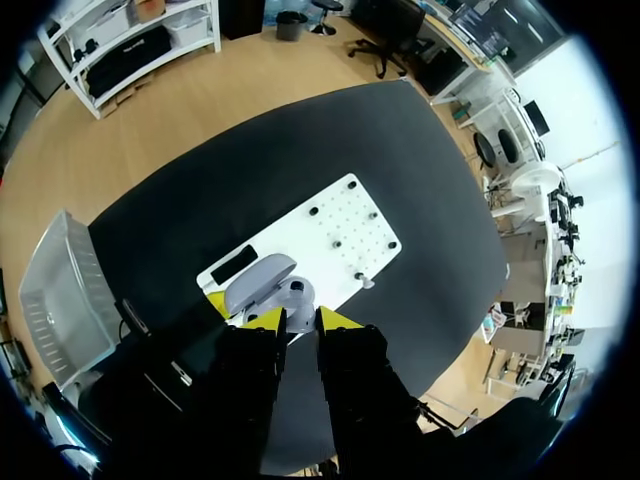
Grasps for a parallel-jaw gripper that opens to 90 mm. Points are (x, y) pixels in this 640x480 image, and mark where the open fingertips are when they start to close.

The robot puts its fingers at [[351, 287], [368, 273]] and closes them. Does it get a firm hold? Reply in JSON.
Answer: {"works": true}

